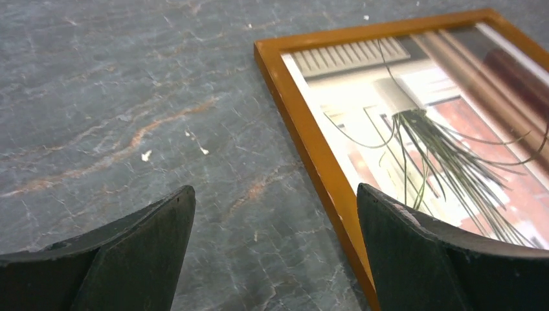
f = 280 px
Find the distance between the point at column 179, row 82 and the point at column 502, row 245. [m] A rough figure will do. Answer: Roughly 0.28 metres in a straight line.
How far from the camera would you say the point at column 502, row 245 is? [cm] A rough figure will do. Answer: It's roughly 7 centimetres from the lens.
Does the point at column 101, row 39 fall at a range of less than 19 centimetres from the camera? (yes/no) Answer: No
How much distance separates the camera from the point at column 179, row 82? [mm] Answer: Approximately 277 millimetres.
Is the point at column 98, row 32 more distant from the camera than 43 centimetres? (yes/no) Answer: No
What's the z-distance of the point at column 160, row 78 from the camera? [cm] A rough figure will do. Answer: Its depth is about 28 centimetres.
